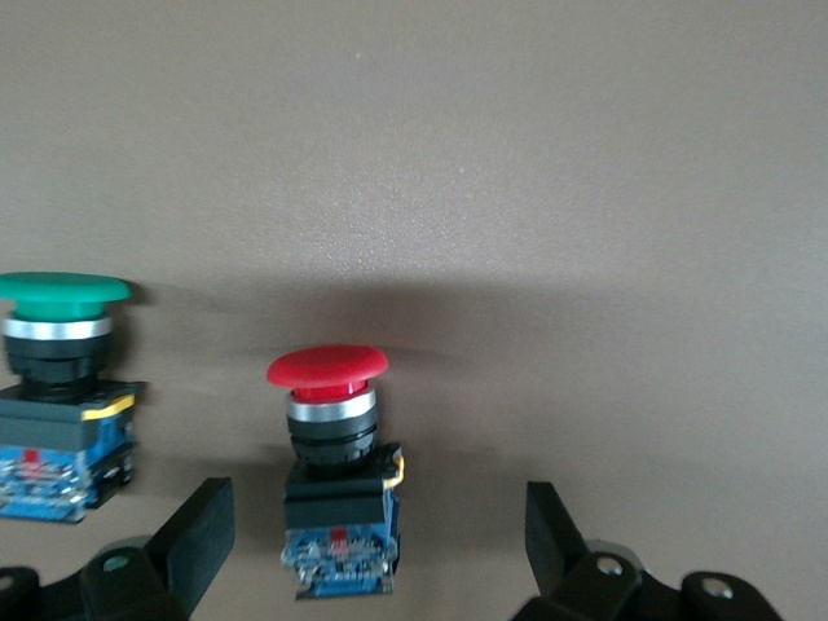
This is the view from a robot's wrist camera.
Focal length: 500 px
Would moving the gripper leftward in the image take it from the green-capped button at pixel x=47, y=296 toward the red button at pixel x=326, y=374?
No
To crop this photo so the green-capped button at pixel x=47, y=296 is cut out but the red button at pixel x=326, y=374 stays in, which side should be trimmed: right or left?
Left
